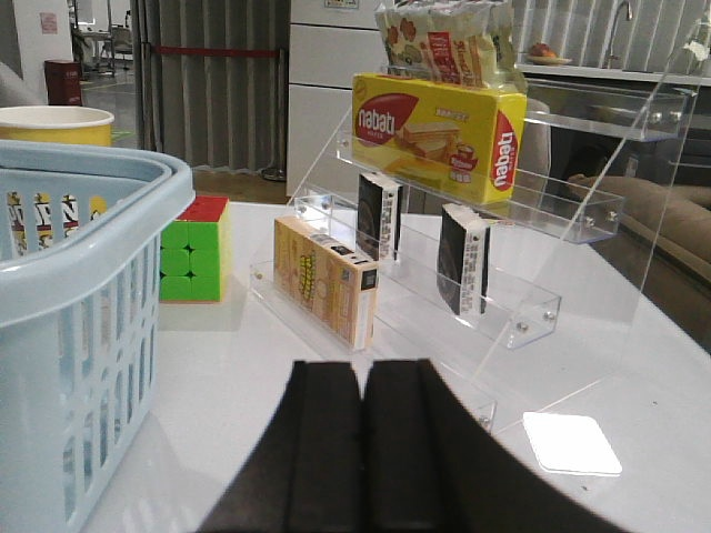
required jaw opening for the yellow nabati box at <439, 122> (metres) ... 0.091
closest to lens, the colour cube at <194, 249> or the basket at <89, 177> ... basket
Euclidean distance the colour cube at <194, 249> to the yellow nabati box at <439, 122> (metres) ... 0.269
